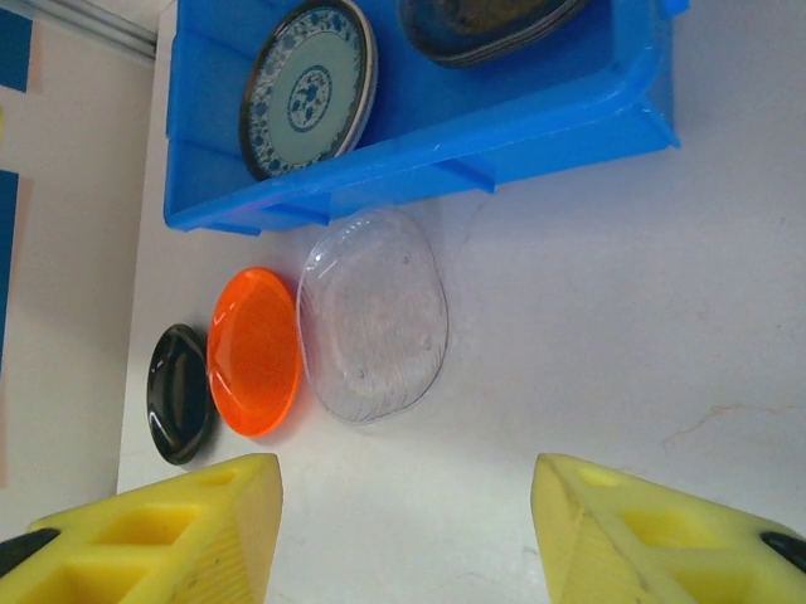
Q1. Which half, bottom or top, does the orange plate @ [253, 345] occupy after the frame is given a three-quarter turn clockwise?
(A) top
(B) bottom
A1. B

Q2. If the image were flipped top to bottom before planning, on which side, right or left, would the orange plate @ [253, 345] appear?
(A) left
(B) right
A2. A

